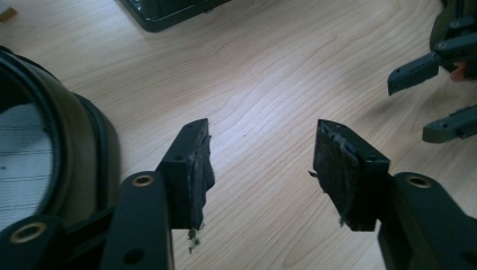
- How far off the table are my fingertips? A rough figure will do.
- Approx. 9 cm.
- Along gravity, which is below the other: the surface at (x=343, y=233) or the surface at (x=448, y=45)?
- The surface at (x=343, y=233).
